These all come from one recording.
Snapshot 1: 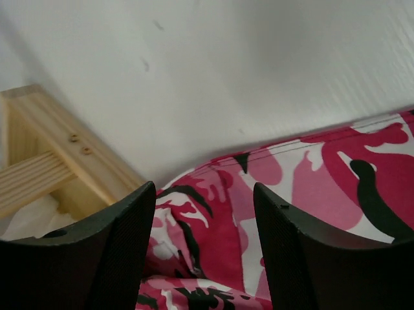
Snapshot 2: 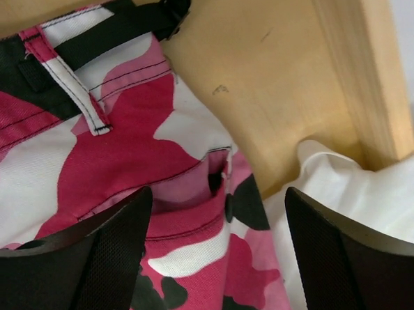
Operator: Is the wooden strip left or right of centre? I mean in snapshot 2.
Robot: right
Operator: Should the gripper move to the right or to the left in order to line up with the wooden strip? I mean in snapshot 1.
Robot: left
